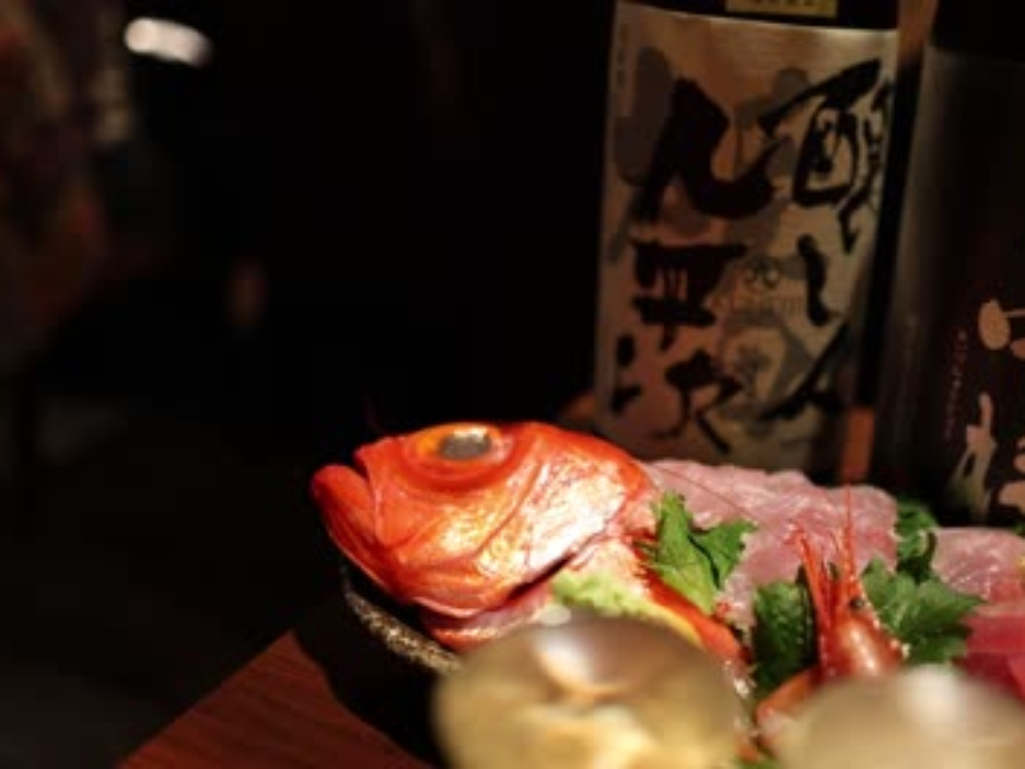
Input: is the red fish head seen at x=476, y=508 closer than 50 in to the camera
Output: Yes.
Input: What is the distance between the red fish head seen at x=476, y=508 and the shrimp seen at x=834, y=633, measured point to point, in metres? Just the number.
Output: 0.114
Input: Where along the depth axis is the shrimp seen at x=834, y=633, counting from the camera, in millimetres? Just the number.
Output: 494
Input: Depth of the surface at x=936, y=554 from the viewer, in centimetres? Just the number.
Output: 55.7
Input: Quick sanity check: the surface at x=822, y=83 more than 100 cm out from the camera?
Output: No.
